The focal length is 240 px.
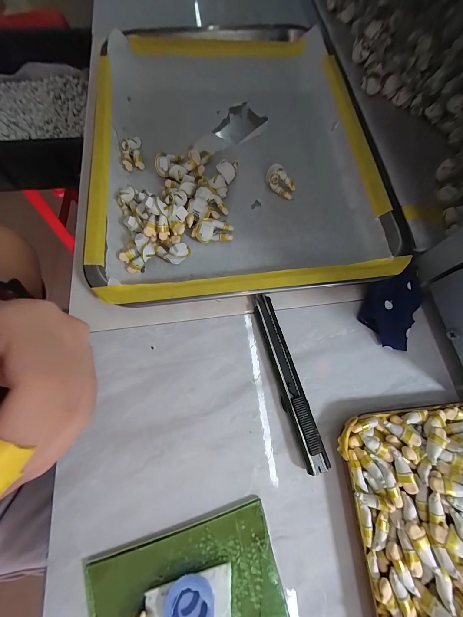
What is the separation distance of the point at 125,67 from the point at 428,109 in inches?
13.97

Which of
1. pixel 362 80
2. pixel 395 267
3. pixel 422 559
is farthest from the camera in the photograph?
pixel 362 80

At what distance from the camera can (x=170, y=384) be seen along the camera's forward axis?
0.578ft

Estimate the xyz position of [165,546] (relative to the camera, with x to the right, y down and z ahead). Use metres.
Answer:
(-0.039, 0.140, 0.143)

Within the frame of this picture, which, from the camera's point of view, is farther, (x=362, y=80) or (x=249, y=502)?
(x=362, y=80)

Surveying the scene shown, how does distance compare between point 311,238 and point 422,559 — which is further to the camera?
point 311,238

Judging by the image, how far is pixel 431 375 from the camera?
0.184m

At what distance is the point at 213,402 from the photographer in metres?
0.173

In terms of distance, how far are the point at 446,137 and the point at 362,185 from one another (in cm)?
10.4

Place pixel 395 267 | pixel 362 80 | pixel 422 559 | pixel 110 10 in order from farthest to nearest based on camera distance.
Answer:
pixel 110 10, pixel 362 80, pixel 395 267, pixel 422 559

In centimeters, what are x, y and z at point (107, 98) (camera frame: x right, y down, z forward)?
(-11.9, -20.0, 23.2)

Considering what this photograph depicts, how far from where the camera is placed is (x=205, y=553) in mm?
142

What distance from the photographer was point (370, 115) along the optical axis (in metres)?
0.256

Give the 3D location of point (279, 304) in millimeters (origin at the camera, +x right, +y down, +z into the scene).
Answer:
(39, -3, 198)

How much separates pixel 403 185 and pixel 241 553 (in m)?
0.307

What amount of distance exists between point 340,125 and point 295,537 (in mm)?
362

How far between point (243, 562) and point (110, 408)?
0.404 ft

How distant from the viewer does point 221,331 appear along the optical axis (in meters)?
0.191

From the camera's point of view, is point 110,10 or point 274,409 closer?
point 274,409

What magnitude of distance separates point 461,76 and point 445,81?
15 millimetres

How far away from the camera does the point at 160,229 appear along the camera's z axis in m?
0.188

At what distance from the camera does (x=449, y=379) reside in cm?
18.4

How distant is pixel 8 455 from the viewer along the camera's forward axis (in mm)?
78
